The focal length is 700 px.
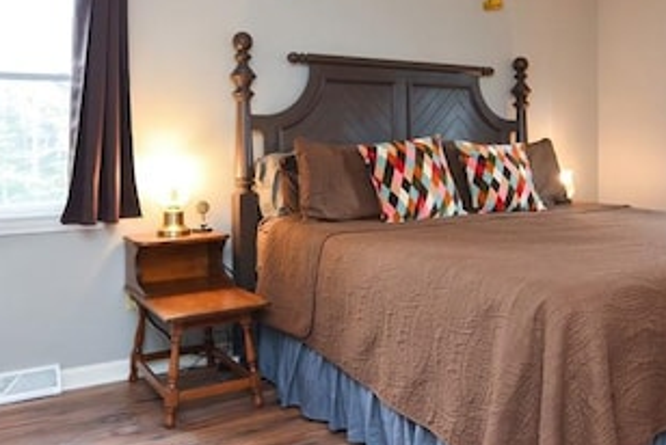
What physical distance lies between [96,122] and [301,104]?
3.54 ft

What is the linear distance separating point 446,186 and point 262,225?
0.93 m

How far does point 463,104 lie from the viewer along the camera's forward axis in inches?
171

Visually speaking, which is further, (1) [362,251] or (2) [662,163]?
(2) [662,163]

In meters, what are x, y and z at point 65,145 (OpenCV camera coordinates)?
(-1.24, -0.37, 3.38)

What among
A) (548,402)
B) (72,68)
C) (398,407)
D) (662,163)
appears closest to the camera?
(548,402)

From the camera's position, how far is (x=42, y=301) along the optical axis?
3386 mm

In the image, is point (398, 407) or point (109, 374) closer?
point (398, 407)

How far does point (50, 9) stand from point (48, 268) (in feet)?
3.93

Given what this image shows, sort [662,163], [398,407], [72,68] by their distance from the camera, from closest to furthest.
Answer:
[398,407] < [72,68] < [662,163]

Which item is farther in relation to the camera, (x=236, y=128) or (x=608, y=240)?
(x=236, y=128)

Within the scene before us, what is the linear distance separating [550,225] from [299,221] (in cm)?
114

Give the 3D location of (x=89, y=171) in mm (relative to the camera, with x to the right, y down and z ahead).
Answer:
(-1079, -242, 3239)

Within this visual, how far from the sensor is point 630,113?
4.83 meters

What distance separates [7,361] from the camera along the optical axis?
3.34 meters

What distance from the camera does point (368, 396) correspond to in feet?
8.79

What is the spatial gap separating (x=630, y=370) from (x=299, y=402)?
1593mm

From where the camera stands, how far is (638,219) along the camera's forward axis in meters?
3.26

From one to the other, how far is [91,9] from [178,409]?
1.81 m

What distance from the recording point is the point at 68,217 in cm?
327

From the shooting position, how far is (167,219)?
11.3ft

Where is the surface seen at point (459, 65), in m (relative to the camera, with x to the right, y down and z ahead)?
(0.82, -1.01, 4.35)

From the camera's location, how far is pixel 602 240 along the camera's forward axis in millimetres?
2622
